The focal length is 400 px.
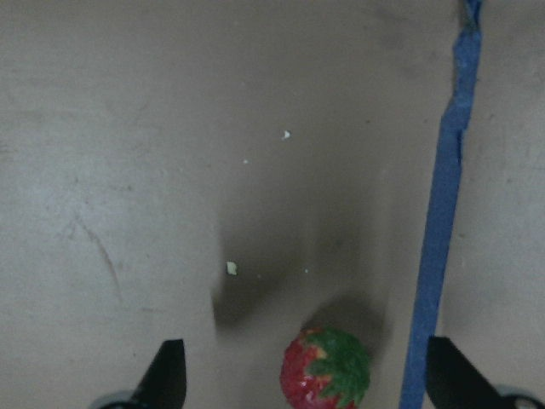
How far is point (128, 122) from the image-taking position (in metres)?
0.139

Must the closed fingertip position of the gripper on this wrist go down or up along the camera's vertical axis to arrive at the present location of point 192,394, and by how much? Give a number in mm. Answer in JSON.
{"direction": "down", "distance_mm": 23}

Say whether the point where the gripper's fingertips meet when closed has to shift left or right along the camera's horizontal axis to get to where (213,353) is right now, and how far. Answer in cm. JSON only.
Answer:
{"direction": "left", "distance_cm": 3.7}

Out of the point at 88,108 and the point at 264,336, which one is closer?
the point at 88,108

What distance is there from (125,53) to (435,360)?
5.86 inches

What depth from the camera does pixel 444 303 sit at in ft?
0.513

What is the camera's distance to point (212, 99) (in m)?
0.136

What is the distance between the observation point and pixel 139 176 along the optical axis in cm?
14.4

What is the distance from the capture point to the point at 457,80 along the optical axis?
0.440ft

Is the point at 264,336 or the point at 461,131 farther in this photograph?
the point at 264,336

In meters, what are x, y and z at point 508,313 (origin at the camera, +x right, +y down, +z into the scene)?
(0.093, 0.044, 0.157)

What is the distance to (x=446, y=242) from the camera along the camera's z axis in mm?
149

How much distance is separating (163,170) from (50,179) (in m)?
0.042

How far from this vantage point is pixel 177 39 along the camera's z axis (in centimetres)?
13.2

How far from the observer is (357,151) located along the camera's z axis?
0.462 ft

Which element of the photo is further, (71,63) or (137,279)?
(137,279)

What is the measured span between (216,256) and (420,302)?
3.22 inches

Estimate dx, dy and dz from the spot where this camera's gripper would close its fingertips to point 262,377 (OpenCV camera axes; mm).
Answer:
(-17, 15, 7)

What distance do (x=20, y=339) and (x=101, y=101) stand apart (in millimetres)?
105

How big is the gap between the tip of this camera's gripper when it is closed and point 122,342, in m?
0.074

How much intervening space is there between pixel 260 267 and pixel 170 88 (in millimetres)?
73

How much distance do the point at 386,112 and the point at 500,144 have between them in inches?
1.67

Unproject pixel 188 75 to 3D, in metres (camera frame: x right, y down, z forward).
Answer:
(-0.029, -0.044, 0.135)

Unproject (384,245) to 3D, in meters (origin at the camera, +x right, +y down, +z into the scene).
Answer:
(0.042, 0.016, 0.150)

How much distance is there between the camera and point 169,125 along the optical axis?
0.456 ft
